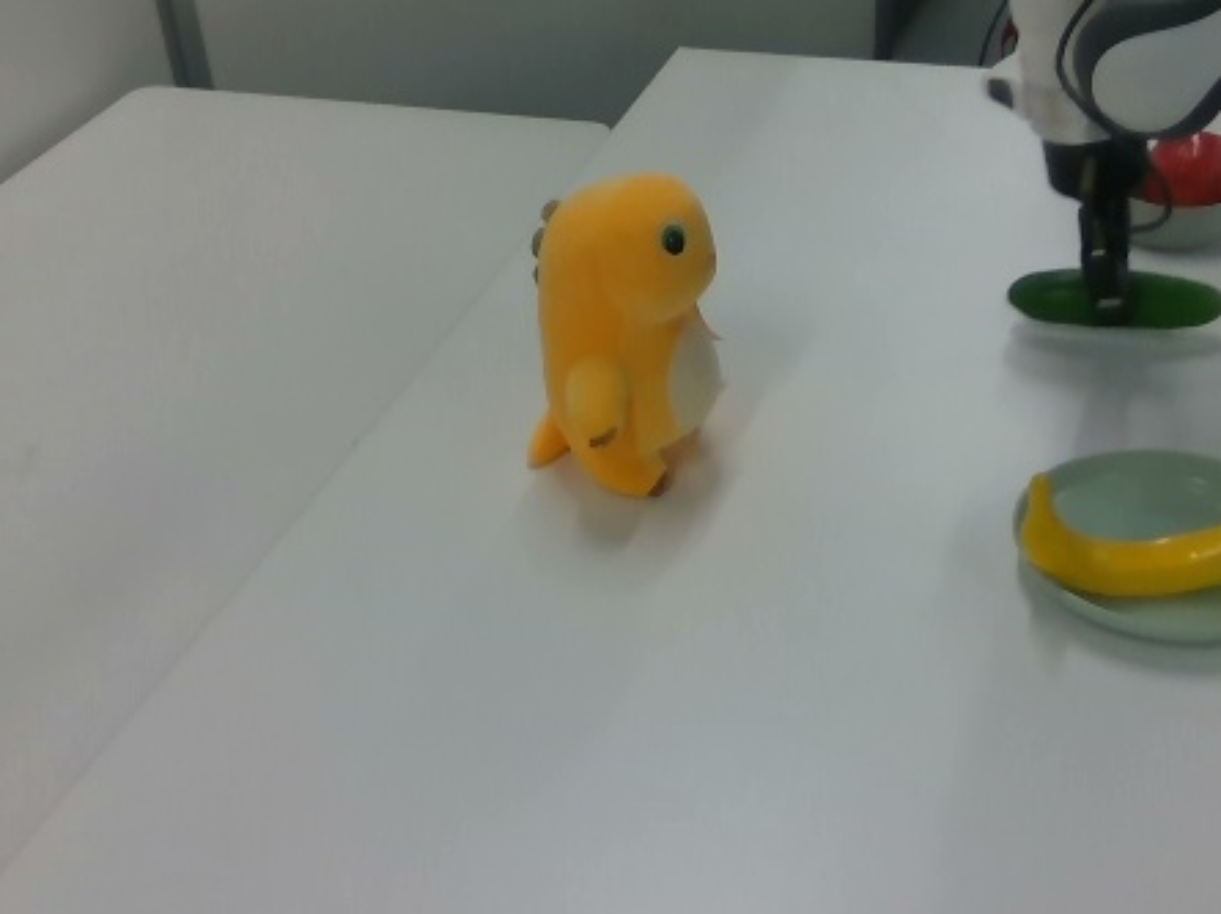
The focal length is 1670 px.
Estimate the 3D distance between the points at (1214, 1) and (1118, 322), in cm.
35.9
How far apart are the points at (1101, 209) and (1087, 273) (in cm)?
4.8
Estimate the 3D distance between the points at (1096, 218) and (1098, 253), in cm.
3.0
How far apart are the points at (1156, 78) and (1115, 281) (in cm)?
24.9
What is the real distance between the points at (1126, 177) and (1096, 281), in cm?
8.2
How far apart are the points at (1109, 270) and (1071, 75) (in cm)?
15.9
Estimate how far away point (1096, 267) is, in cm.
125.8
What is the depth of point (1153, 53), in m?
1.037
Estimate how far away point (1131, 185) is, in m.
1.242
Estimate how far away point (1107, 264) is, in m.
1.252
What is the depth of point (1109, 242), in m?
1.280
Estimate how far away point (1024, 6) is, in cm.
115.8
